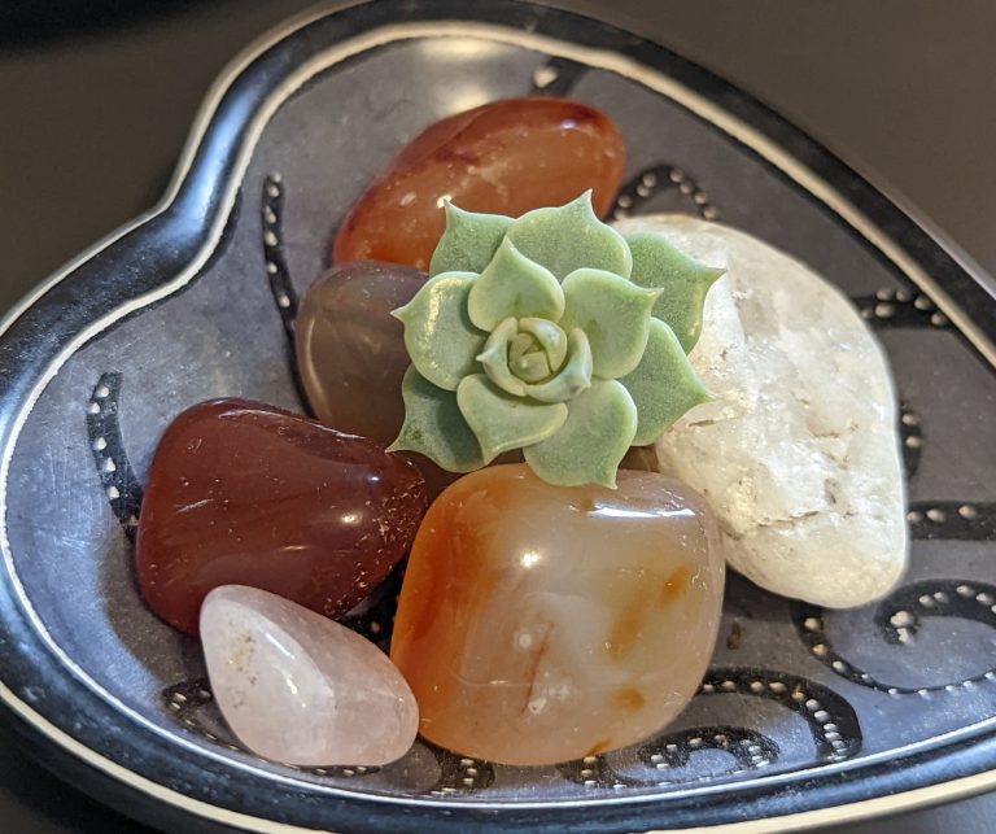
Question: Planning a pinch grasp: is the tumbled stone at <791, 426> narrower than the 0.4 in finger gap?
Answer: No.

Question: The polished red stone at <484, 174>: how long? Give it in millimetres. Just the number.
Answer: 27

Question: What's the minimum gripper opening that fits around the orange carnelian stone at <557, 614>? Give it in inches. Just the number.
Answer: 1.0

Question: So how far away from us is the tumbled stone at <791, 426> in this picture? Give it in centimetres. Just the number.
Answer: 12.7

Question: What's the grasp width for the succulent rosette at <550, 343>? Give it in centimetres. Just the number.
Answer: 2.3

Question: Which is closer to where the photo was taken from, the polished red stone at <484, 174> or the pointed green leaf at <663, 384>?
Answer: pointed green leaf

